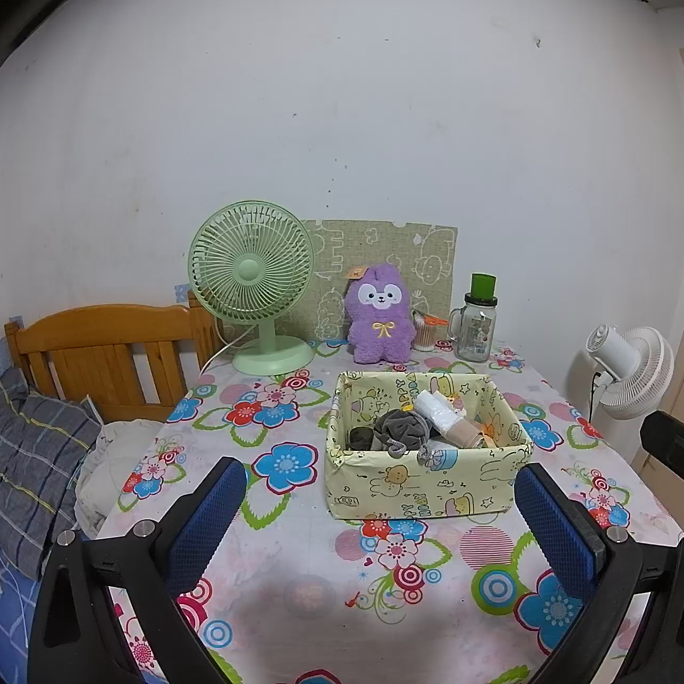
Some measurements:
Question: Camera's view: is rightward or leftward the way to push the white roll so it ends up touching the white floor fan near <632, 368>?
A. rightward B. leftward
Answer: A

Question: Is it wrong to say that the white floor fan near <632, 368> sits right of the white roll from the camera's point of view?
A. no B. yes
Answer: A

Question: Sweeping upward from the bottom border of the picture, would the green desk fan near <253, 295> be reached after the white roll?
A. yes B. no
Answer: A

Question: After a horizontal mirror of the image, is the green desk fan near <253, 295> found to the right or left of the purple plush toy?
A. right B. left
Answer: A

